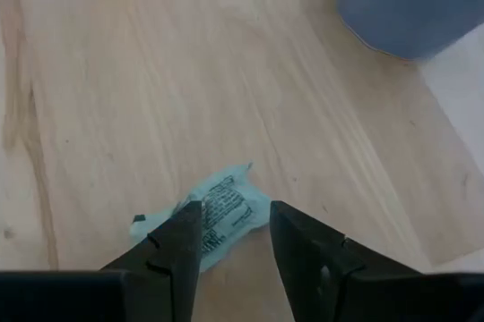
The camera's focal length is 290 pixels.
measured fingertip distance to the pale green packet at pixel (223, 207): 0.5cm.
